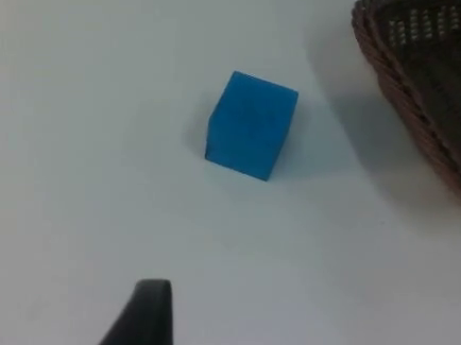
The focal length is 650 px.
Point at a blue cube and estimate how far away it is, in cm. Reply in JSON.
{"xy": [249, 122], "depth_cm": 43.1}
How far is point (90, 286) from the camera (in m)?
0.41
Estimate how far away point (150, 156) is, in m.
0.47
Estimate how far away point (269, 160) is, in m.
0.44
